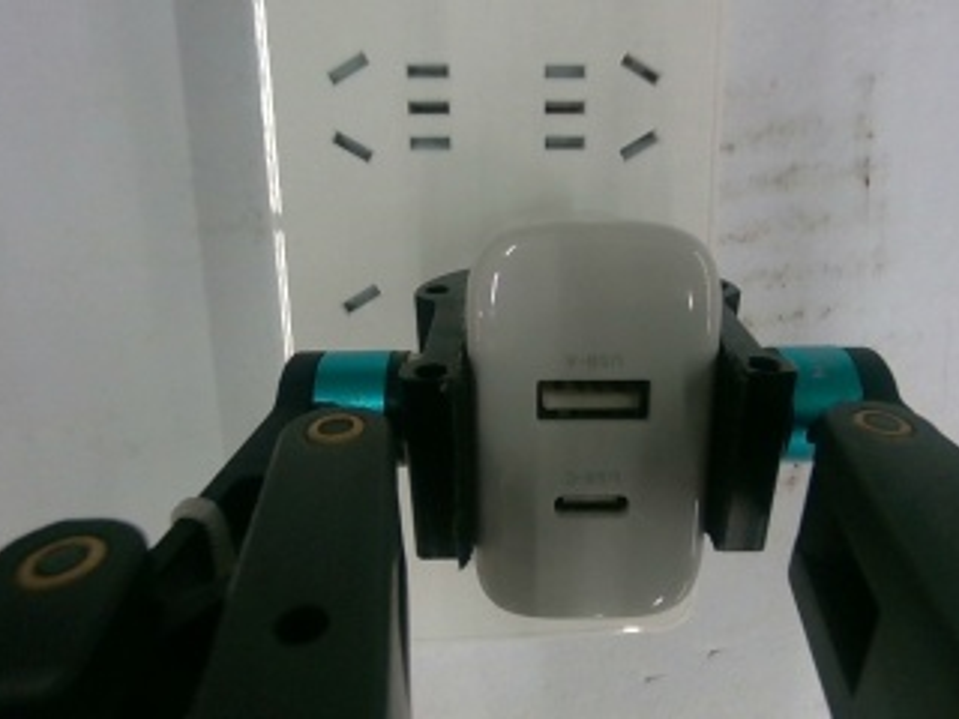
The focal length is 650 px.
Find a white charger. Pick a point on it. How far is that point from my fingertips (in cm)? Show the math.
Where the fingertips would meet: pixel (569, 396), depth: about 11.2 cm
White charger: pixel (591, 292), depth: about 8.5 cm
Forward = object depth - fingertip depth = 8.5 - 11.2 = -2.7 cm
Right of the fingertips: about 0.1 cm
Down from the fingertips: about -1.5 cm
Straight-line distance = sqrt(forward^2 + right^2 + down^2) = sqrt((-2.7)^2 + 0.1^2 + (-1.5)^2) = 3.1 cm
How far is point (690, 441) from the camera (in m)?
0.091
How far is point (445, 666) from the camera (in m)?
0.178
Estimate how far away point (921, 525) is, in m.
0.059
